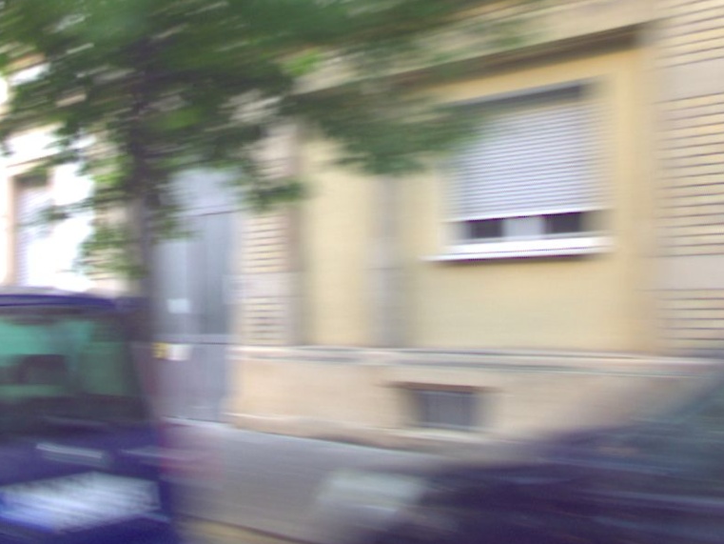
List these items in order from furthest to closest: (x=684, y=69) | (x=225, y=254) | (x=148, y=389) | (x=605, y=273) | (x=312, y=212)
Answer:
(x=225, y=254), (x=312, y=212), (x=605, y=273), (x=684, y=69), (x=148, y=389)

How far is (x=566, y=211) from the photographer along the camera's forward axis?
28.5ft

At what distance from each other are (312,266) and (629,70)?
369cm

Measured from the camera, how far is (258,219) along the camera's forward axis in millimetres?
8946

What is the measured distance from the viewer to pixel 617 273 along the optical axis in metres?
8.16

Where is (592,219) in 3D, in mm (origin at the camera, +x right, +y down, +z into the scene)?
(1987, -437, 8574)

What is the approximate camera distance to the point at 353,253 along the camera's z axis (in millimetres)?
9788

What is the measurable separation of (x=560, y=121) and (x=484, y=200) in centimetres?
96

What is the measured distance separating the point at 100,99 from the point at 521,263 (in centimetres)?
394

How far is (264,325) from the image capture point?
10.2 meters

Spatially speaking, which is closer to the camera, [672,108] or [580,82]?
[672,108]

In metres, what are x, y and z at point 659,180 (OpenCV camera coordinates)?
(2.34, -0.70, 7.87)

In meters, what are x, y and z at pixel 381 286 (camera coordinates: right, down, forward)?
(0.17, 0.14, 9.32)

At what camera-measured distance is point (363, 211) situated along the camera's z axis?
972 centimetres

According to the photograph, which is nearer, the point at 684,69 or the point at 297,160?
the point at 684,69

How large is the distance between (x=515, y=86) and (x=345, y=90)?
96.1 inches

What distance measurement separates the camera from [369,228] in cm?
964

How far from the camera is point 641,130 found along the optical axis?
805 centimetres

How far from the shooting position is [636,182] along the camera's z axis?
8.11 meters

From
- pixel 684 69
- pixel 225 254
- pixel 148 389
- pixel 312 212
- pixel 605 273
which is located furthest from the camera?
pixel 225 254

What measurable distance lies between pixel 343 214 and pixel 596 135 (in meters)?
2.65

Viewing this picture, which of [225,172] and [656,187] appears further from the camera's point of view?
[225,172]

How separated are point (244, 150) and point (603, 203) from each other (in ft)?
10.2
